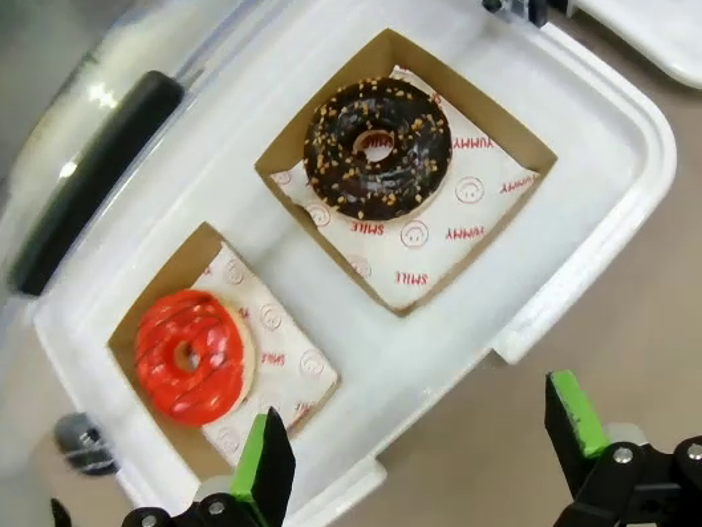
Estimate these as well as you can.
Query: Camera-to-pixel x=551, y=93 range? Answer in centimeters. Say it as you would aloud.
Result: twenty-seven centimetres
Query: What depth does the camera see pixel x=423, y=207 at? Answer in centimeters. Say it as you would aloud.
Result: twenty-nine centimetres
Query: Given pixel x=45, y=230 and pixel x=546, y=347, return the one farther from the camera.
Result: pixel x=546, y=347
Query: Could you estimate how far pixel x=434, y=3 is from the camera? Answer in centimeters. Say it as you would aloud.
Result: thirty centimetres
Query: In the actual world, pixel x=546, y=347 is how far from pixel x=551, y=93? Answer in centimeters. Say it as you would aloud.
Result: sixteen centimetres
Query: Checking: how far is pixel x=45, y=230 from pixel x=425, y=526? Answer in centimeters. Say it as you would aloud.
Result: twenty-eight centimetres
